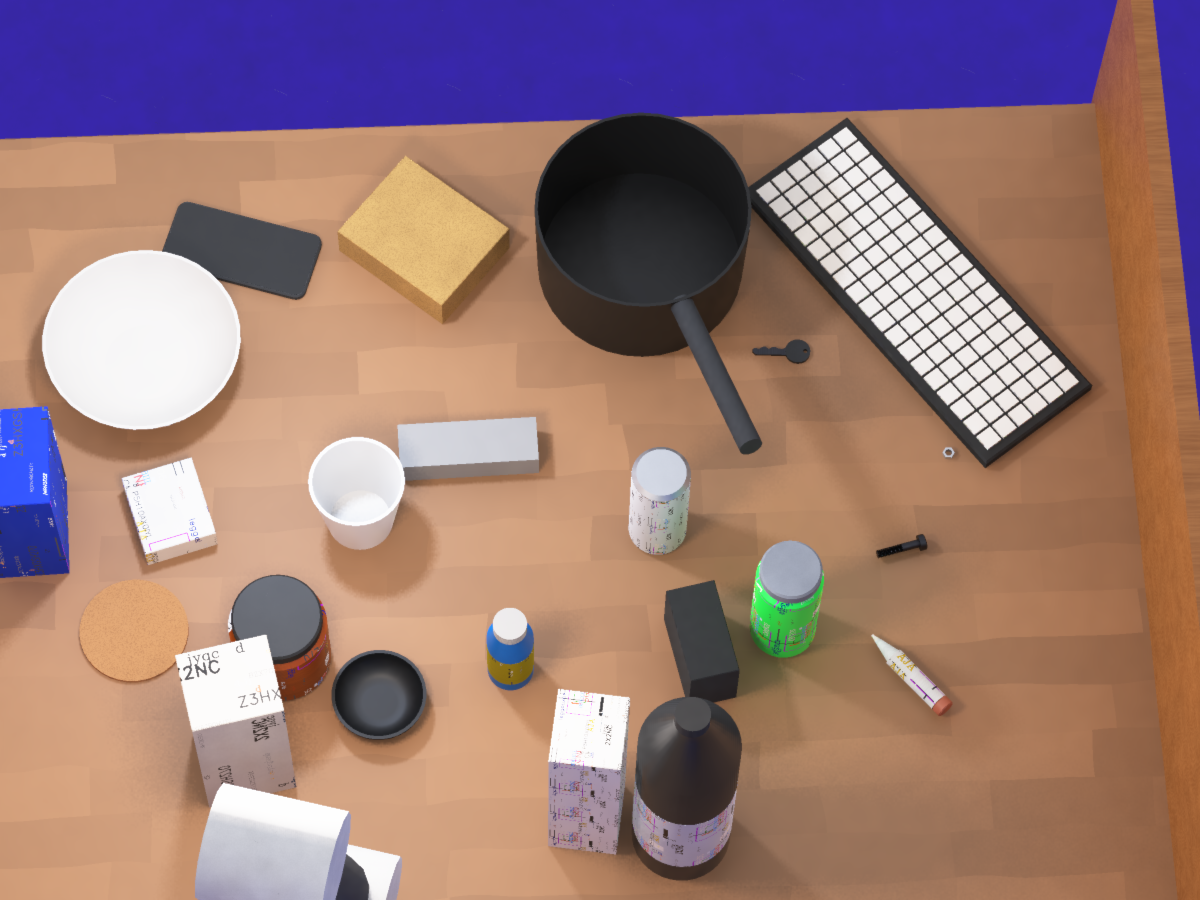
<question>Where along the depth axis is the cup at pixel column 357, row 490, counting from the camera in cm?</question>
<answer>381cm from the camera.</answer>
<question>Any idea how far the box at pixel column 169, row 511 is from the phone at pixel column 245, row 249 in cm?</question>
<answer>Roughly 28cm in a straight line.</answer>
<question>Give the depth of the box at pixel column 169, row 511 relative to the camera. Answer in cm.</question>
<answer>Maybe 378cm.</answer>
